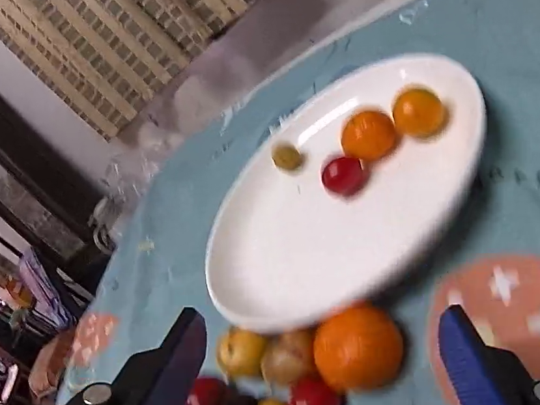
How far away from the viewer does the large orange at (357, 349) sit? 18.3 centimeters
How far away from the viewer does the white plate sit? 31.5 centimeters
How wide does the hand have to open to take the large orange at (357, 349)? 4.6 centimeters
